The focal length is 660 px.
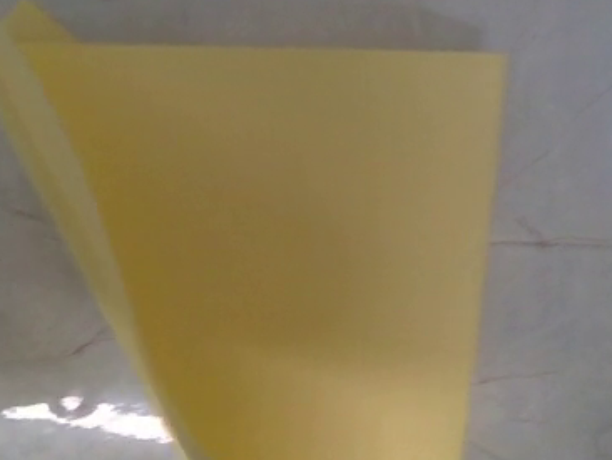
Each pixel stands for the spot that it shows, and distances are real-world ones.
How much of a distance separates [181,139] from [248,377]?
4.5 cm

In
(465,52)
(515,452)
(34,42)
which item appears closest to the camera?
(34,42)

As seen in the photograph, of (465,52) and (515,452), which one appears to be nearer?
(465,52)

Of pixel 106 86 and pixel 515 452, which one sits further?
pixel 515 452

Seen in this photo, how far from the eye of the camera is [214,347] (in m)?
0.117

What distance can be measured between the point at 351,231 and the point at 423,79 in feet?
0.093

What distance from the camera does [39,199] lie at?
0.104m

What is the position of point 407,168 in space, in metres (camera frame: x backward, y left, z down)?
(-0.119, -0.017, -0.011)

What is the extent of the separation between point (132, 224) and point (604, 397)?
10.6 cm

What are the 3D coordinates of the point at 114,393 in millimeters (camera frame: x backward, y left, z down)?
(-115, 35, 30)

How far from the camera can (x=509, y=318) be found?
134mm

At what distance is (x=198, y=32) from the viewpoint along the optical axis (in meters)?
0.105

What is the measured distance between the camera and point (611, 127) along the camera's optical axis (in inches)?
5.12

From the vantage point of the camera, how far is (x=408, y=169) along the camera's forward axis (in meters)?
0.119

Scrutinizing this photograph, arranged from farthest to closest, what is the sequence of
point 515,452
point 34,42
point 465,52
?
point 515,452 → point 465,52 → point 34,42

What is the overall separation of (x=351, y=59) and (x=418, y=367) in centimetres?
5.8

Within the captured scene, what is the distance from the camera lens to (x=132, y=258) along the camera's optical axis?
110 millimetres

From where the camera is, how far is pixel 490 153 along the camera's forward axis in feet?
0.406

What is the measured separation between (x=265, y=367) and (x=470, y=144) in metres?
0.054

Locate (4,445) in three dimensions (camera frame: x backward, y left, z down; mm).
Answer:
(-111, 55, 39)

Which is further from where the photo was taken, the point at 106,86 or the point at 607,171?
the point at 607,171

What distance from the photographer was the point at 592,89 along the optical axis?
12.7 centimetres

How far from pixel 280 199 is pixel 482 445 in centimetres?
7.0
